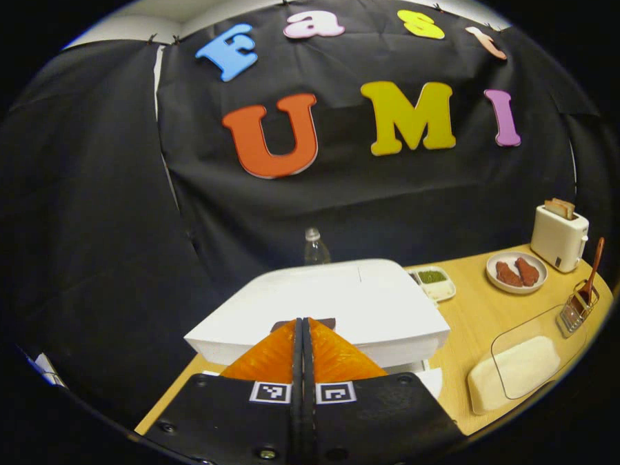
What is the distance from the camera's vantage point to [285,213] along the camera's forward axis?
2.317 ft

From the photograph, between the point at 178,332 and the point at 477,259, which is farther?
the point at 178,332

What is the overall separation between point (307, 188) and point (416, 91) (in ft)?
1.689

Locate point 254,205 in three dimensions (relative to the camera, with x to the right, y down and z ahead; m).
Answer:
(-0.180, -0.098, 0.698)

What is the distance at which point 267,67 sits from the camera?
1.671 ft

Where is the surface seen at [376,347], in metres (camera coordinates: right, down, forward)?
(0.050, 0.099, 0.141)

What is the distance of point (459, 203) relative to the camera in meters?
0.661

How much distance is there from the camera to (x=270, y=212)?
0.706m

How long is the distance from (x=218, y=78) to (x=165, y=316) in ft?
3.085

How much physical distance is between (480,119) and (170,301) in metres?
1.309

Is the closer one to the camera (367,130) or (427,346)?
(427,346)

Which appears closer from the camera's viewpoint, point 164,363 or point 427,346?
point 427,346

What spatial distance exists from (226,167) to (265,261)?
1.307 ft

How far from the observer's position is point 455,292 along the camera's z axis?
40.0 centimetres

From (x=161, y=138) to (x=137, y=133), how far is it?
10.5 cm

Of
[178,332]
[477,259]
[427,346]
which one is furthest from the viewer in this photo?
[178,332]

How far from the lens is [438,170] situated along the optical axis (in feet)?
2.053

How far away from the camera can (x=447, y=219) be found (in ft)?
2.260

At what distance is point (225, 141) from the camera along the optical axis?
0.619m

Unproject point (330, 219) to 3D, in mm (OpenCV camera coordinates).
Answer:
(65, -49, 710)

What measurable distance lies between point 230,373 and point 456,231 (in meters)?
0.869

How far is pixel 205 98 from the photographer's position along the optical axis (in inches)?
21.89

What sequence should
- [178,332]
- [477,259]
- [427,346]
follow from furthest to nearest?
1. [178,332]
2. [477,259]
3. [427,346]
